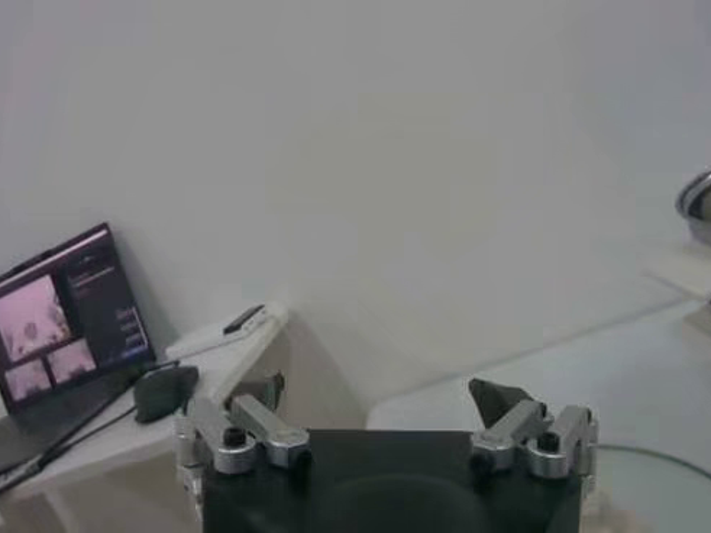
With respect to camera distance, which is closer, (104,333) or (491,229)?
(491,229)

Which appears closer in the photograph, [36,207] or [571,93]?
[571,93]

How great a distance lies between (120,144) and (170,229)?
15.6 cm

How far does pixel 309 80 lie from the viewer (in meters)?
0.690

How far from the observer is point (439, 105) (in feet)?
2.175

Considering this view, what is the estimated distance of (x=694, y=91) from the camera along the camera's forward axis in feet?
1.964

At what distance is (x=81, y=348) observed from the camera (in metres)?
0.845

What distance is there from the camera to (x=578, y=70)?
61.8cm

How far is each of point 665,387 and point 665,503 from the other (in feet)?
0.541

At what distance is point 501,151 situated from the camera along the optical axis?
662 mm

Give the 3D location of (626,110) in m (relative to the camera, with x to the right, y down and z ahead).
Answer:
(0.356, -0.204, 0.619)

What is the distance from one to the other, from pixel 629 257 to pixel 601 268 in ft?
0.128

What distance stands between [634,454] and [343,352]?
0.442 m

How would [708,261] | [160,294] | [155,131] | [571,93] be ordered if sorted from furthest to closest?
[160,294] → [155,131] → [571,93] → [708,261]

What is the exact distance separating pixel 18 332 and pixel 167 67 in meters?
0.562

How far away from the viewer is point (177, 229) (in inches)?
31.17

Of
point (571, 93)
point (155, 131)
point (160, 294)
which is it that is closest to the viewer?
point (571, 93)

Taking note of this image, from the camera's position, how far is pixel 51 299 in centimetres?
84.8

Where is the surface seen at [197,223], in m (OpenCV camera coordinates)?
(-0.258, -0.070, 0.782)

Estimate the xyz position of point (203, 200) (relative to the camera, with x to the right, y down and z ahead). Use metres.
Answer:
(-0.245, -0.106, 0.770)

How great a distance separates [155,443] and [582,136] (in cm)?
63.7

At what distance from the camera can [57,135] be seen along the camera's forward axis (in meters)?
0.791

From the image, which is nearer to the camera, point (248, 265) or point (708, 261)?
point (708, 261)
